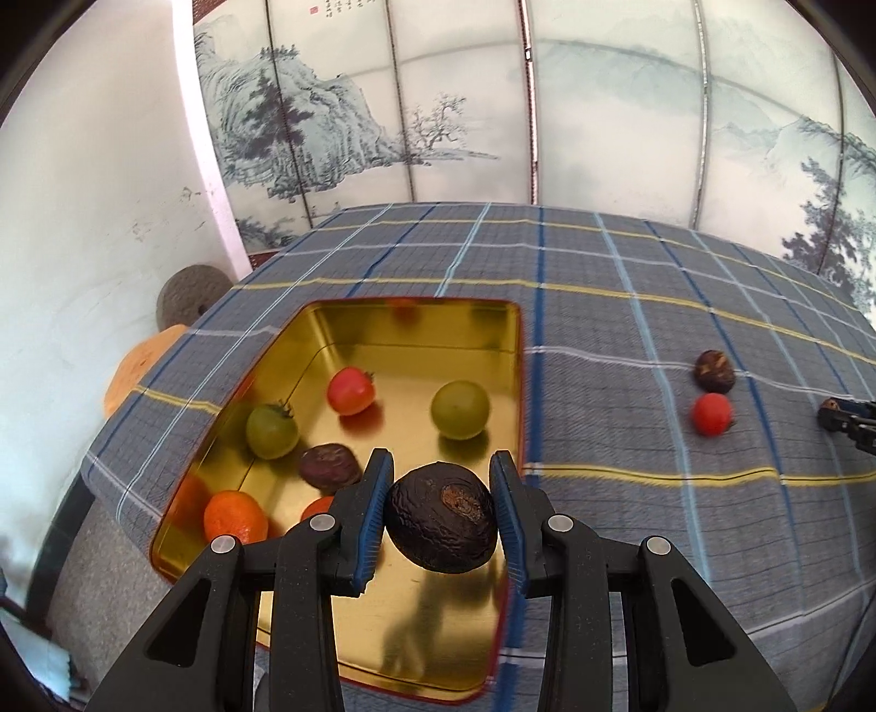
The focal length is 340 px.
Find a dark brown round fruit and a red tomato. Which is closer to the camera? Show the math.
Dark brown round fruit: pixel (439, 517), depth ≈ 9.1 cm
Red tomato: pixel (351, 389), depth ≈ 21.8 cm
Comparison: 9.1 < 21.8
Answer: dark brown round fruit
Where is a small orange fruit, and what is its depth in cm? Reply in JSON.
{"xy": [232, 512], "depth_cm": 14.5}
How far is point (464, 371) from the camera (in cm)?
25.6
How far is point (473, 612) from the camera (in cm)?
13.2
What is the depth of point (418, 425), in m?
0.224
